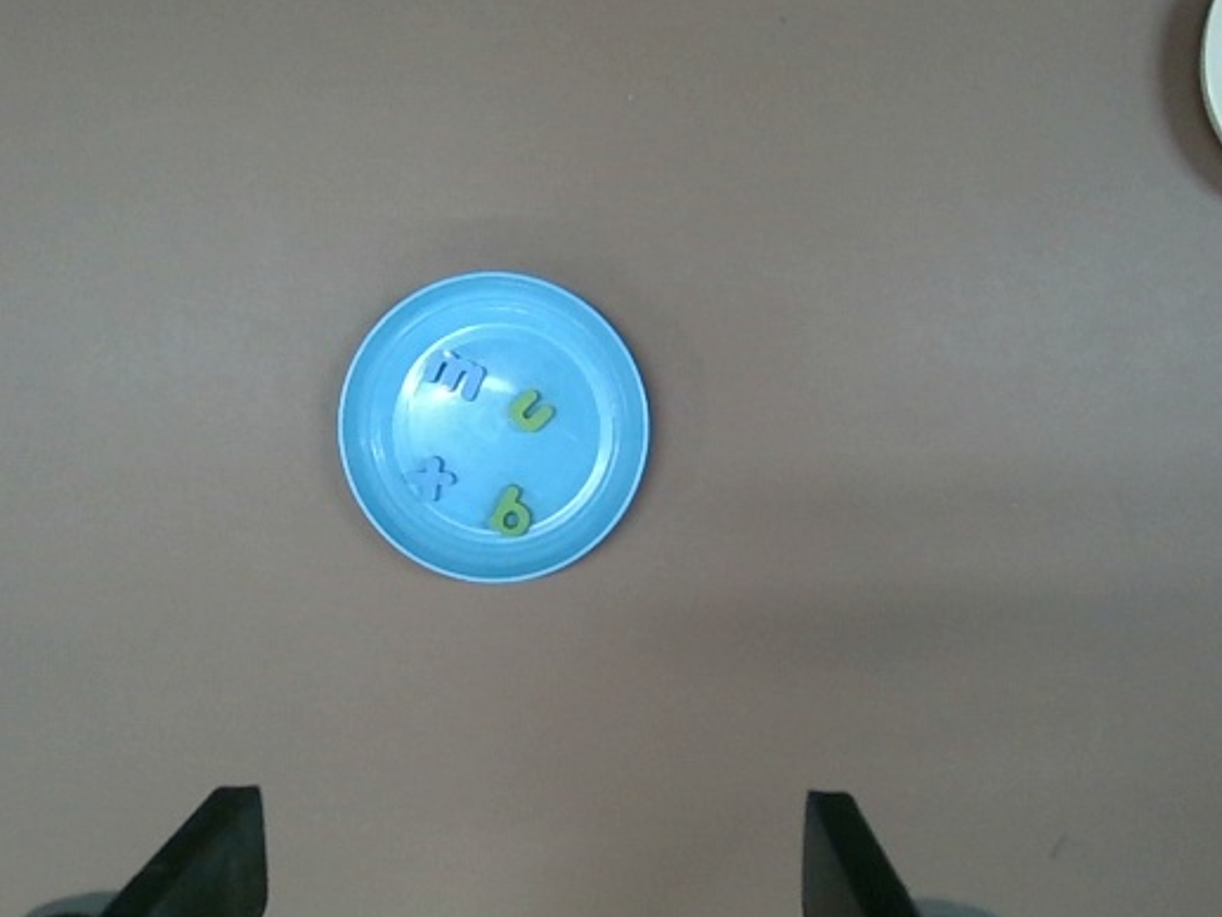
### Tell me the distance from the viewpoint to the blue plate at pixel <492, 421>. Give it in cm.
60.9 centimeters

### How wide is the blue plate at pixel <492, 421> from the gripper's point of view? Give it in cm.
19.8 centimeters

